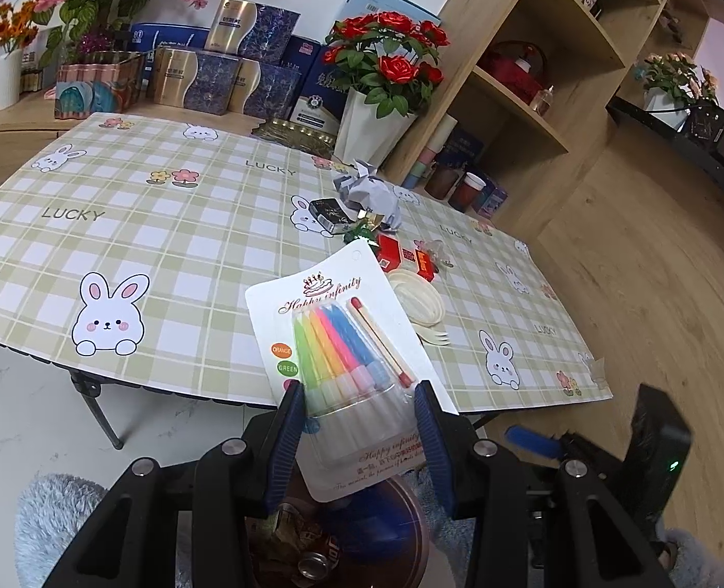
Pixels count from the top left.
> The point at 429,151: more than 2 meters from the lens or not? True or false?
False.
